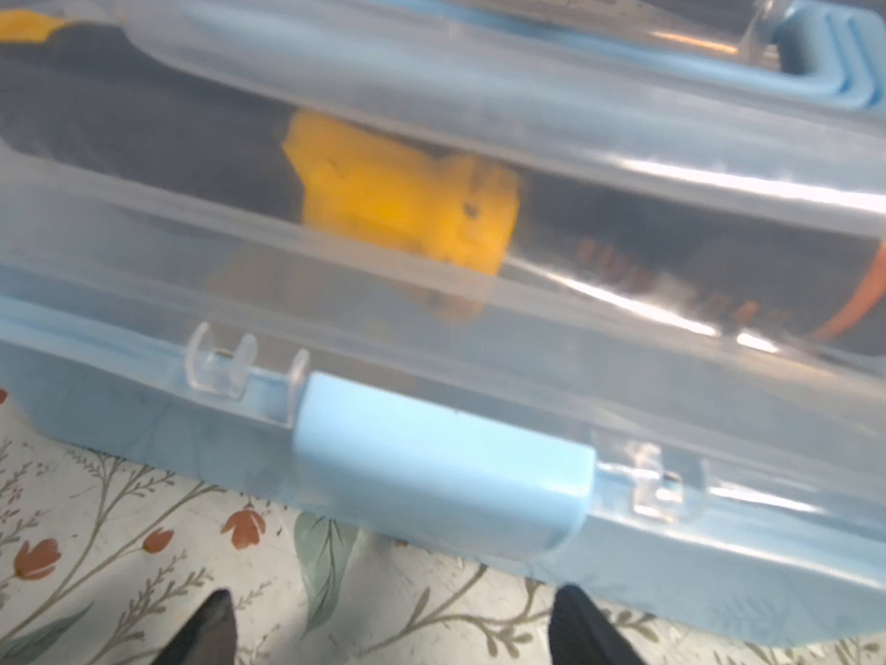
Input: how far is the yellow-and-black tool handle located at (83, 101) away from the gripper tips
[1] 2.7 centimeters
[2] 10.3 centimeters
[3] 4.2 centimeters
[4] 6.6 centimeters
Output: [2]
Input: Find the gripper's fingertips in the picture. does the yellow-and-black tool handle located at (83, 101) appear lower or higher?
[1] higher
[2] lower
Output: [1]
